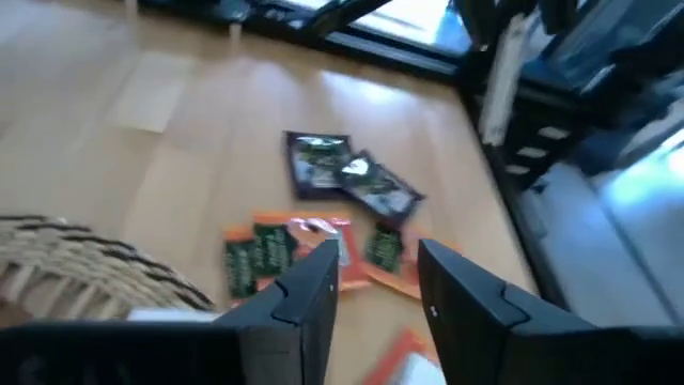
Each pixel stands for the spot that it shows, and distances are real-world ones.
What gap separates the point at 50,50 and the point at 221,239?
241 mm

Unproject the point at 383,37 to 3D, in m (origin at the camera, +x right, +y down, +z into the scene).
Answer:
(0.051, -0.214, 0.464)

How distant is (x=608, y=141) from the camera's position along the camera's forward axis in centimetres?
119.4

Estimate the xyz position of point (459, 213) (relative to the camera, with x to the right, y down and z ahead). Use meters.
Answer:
(0.109, 0.015, 0.331)

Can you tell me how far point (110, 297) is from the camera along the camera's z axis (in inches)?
7.69

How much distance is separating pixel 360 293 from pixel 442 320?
0.163 meters

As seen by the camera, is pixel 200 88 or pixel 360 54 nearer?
pixel 200 88

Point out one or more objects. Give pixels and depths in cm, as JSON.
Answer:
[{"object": "sachets", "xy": [322, 162], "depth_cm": 31.4}]

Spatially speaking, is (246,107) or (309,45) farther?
(309,45)

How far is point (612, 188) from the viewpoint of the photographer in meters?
2.074

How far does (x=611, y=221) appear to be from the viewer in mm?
1851

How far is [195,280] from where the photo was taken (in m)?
0.217

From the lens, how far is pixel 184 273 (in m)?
0.218

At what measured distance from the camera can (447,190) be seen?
0.347 meters

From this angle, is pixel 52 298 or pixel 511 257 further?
pixel 511 257

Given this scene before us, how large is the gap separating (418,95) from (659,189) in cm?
266.8

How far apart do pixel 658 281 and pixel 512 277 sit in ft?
6.417

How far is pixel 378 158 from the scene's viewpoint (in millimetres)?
344
